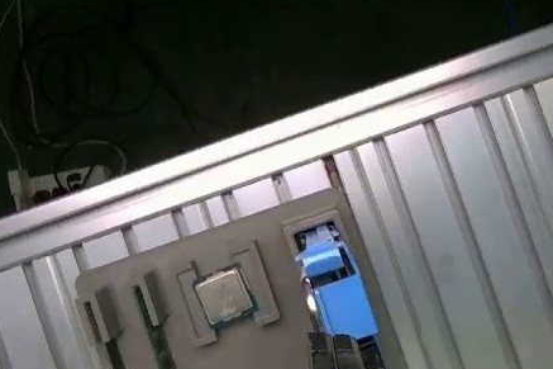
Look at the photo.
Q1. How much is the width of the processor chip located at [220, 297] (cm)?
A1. It measures about 3 centimeters.

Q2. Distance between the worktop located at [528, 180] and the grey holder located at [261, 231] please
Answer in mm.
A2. Close to 203 millimeters.

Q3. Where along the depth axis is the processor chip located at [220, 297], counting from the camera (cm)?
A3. 35 centimeters, roughly.

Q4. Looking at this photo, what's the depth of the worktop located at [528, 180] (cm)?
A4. It's 37 centimeters away.

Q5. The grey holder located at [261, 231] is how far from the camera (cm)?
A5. Roughly 37 centimeters from the viewpoint.

